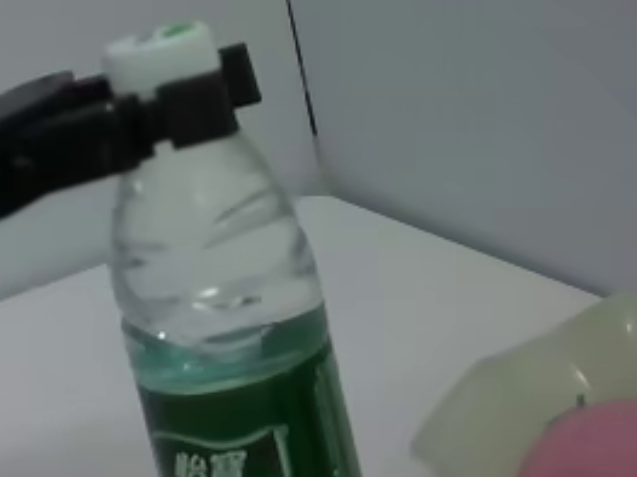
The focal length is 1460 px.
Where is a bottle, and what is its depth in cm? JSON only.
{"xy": [219, 296], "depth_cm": 42.4}
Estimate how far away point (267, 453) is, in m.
0.430
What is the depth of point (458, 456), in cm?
48.0
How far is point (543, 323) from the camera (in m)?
0.684
